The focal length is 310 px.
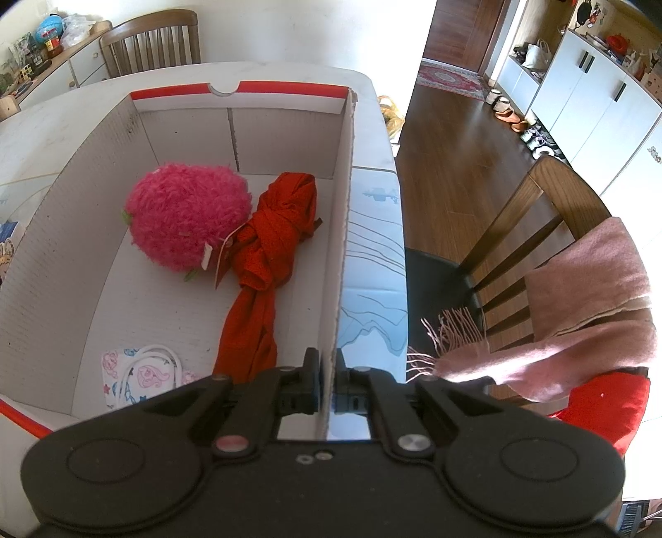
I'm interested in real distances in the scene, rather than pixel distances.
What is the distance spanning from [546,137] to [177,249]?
7.779ft

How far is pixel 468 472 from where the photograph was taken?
0.148 feet

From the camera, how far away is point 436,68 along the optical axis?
2.046 m

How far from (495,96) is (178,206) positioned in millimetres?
2599

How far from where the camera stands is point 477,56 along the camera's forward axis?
196.7 centimetres

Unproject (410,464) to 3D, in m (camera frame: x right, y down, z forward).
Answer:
(0.016, 0.035, 0.051)

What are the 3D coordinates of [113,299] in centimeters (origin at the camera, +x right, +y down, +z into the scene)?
(-18.6, 1.3, 22.3)

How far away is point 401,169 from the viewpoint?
1.391 metres

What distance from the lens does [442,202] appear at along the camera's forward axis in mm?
1310

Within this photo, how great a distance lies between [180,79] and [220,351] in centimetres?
48.9

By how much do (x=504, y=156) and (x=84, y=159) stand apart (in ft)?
6.675

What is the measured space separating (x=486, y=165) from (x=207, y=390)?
1841mm

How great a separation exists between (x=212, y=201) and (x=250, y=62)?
425 mm

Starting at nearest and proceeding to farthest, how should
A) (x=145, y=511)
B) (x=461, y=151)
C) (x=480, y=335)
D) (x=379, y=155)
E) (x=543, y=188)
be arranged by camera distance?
(x=145, y=511) < (x=379, y=155) < (x=543, y=188) < (x=480, y=335) < (x=461, y=151)

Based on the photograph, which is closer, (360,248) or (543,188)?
(360,248)

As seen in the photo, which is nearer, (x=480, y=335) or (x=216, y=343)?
(x=216, y=343)

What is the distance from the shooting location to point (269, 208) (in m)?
0.227

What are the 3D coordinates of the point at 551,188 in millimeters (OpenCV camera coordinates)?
(361, -154, 384)

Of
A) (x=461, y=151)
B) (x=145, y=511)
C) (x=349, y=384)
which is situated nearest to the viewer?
(x=145, y=511)

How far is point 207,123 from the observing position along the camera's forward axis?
0.789ft

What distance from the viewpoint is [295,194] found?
0.240m

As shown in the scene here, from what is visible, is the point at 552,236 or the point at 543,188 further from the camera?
the point at 552,236

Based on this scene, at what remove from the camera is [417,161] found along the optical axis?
56.34 inches
